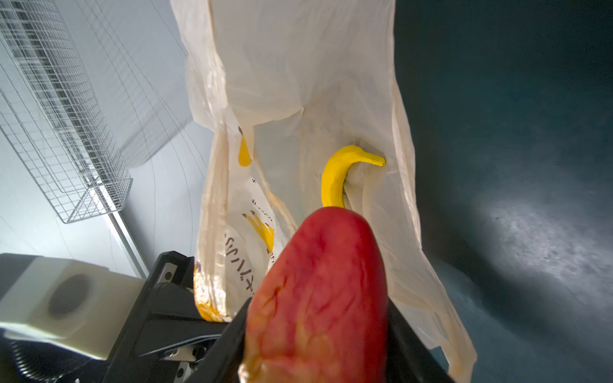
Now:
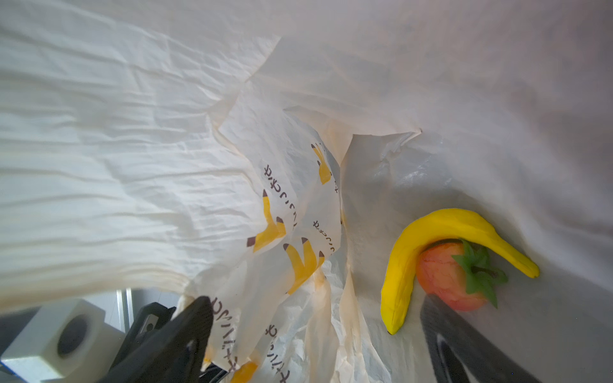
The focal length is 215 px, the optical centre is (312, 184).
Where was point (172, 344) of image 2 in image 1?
on the gripper
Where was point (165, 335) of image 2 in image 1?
on the gripper
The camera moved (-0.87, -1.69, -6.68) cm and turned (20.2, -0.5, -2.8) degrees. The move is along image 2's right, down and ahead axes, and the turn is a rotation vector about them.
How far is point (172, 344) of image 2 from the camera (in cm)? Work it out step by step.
Same point in image 1: it moves with the camera, so can't triangulate
Depth ≈ 6.9 cm
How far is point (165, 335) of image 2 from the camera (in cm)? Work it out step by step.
Same point in image 1: it moves with the camera, so can't triangulate
Depth ≈ 7.0 cm
